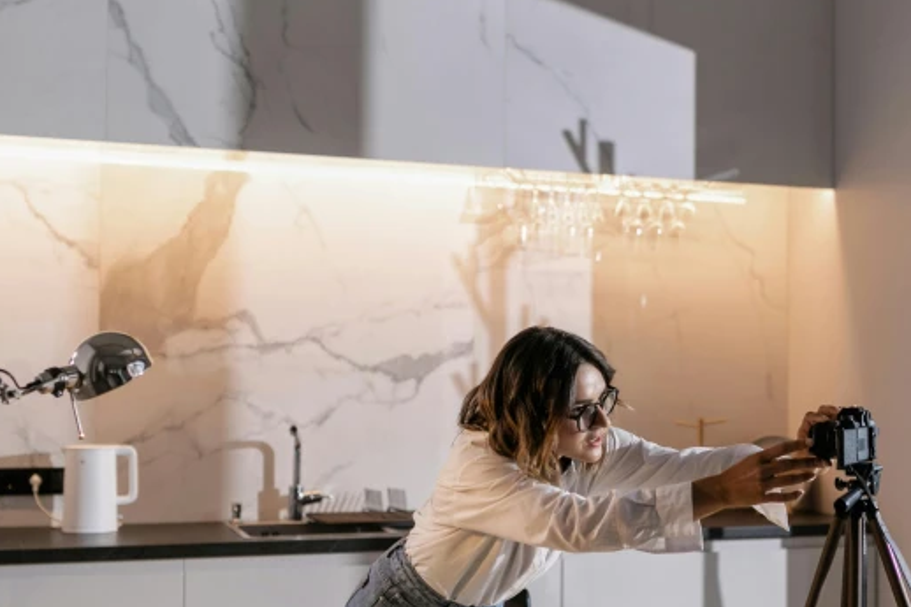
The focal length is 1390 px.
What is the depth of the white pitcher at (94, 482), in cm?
356.4
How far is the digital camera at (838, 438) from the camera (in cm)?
197.8
